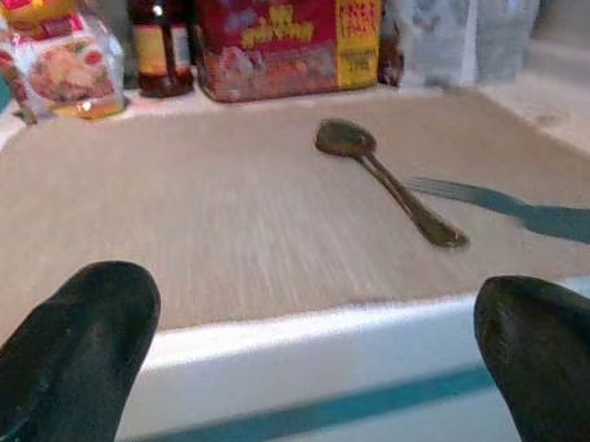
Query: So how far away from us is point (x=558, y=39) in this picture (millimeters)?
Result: about 552 millimeters
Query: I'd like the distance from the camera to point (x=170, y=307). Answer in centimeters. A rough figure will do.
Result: about 22 centimeters
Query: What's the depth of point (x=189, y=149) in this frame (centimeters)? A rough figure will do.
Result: about 40 centimeters
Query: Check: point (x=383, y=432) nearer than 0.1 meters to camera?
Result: no
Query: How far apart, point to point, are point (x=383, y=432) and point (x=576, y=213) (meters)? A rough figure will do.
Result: about 0.15 meters
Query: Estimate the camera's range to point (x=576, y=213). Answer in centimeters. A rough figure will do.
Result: about 29 centimeters
